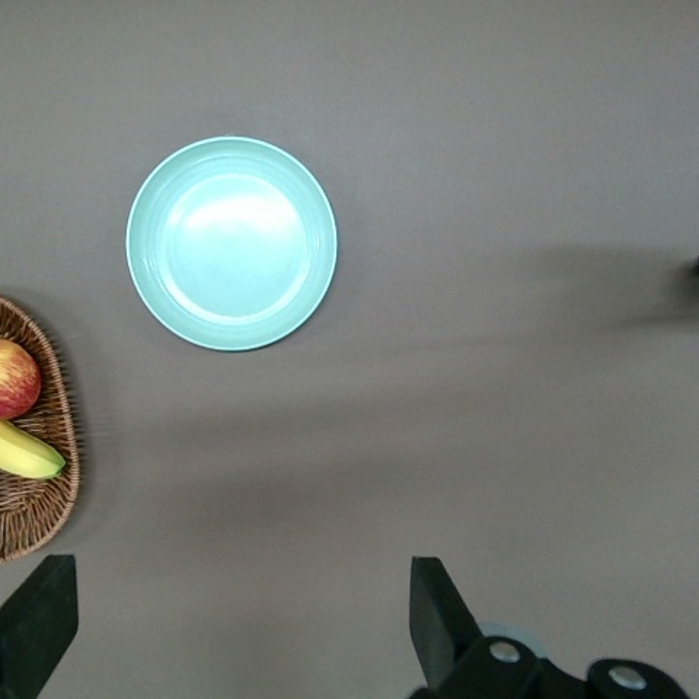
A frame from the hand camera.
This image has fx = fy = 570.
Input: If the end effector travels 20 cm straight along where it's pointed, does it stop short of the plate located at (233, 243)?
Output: Yes.
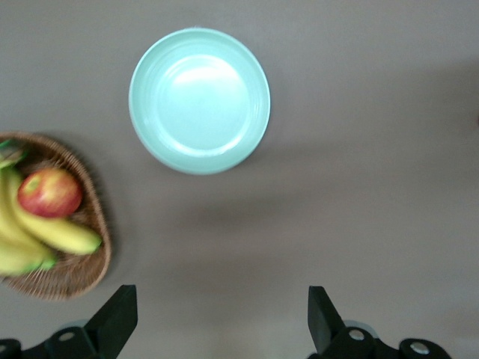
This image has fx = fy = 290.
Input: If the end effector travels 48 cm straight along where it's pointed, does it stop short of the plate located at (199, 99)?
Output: No.
